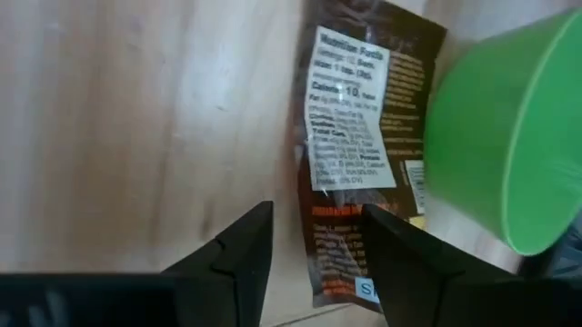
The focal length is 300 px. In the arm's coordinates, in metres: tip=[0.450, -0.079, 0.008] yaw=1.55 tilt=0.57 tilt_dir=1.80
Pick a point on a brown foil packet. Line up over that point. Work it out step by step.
Brown foil packet: at (365, 163)
Spot straight below the gripper: (319, 215)
Offset right in the picture ≈ 0.024 m
Offset up in the picture ≈ 0.016 m
Picture right, in the arm's axes = (cos(yaw), sin(yaw)) = (cos(1.55), sin(1.55)) = (0.021, 1.000)
Picture up, in the arm's axes = (-sin(yaw), cos(yaw)) = (-1.000, 0.021)
Move = offset right · picture right + offset up · picture up = 0.024 · (0.021, 1.000) + 0.016 · (-1.000, 0.021) = (-0.015, 0.024) m
New position = tip + move = (0.450, -0.079) + (-0.015, 0.024) = (0.435, -0.055) m
Distance to move = √((-0.015)² + 0.024²) = 0.028 m
Lined up before the move (within 0.02 m)? 0.028 ≥ 0.02, so no
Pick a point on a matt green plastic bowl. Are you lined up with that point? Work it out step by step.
Matt green plastic bowl: at (509, 136)
Spot straight below the gripper: (319, 215)
Offset right in the picture ≈ 0.065 m
Offset up in the picture ≈ 0.028 m
Picture right, in the arm's axes = (cos(yaw), sin(yaw)) = (cos(1.55), sin(1.55)) = (0.021, 1.000)
Picture up, in the arm's axes = (-sin(yaw), cos(yaw)) = (-1.000, 0.021)
Move = offset right · picture right + offset up · picture up = 0.065 · (0.021, 1.000) + 0.028 · (-1.000, 0.021) = (-0.027, 0.066) m
New position = tip + move = (0.450, -0.079) + (-0.027, 0.066) = (0.423, -0.013) m
Distance to move = √((-0.027)² + 0.066²) = 0.071 m
Lined up (within 0.02 m)? 0.071 ≥ 0.02, so no
